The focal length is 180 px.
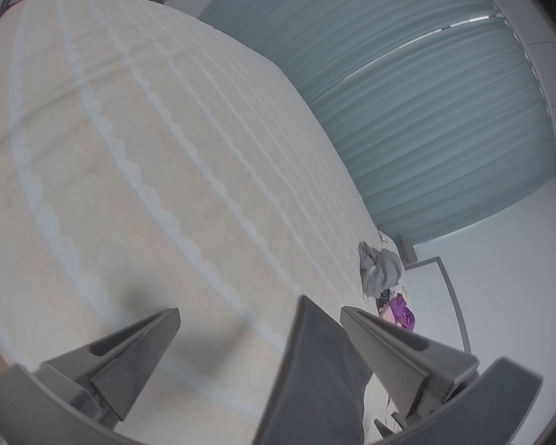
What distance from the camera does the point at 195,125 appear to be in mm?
194

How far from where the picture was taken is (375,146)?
1321mm

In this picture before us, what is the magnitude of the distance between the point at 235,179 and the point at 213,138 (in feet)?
0.217

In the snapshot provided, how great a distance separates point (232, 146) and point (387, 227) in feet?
5.969

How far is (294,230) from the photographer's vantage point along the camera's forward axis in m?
0.287

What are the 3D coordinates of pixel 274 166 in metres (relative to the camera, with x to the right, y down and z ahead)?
(-0.005, -0.102, 0.313)

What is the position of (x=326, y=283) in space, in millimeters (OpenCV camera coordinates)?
(91, 112, 313)

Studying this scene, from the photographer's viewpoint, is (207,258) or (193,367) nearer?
(193,367)

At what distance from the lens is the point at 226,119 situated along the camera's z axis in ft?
0.828

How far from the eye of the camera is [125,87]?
0.124m

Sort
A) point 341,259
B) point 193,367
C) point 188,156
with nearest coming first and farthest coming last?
point 193,367
point 188,156
point 341,259

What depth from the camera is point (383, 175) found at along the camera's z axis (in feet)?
4.634

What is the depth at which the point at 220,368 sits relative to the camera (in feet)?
0.378

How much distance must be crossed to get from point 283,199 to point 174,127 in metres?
0.194

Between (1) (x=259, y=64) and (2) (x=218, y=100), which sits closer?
(2) (x=218, y=100)

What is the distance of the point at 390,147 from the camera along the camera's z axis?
128.0cm

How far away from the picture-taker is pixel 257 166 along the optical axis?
0.269 m

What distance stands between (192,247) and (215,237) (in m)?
0.027

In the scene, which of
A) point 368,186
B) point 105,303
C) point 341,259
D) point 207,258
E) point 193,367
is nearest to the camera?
point 105,303

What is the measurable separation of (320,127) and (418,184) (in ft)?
3.473

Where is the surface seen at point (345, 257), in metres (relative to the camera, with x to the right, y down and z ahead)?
(0.177, 0.090, 0.445)

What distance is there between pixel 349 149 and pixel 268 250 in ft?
4.919

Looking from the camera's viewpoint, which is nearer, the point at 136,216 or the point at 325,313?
the point at 136,216
